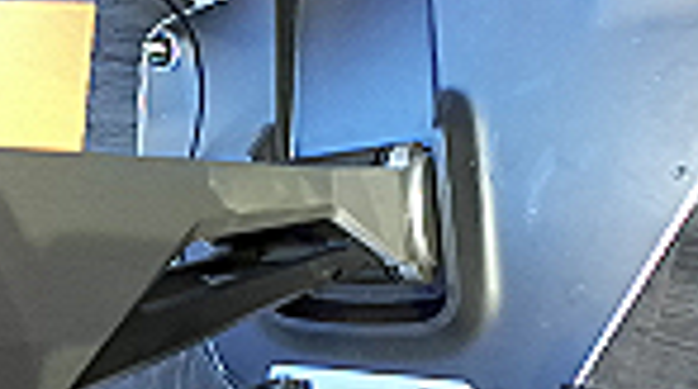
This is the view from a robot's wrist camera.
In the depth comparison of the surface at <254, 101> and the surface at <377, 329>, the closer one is the surface at <377, 329>.
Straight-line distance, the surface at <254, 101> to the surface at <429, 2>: 23.3 centimeters.
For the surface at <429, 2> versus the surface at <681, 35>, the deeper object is the surface at <429, 2>.
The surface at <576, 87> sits 36.1 centimeters from the camera.
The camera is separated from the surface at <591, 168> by 35.0 centimeters.
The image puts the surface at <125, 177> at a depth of 13.4 centimeters.
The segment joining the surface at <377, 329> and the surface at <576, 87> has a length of 28.2 centimeters.
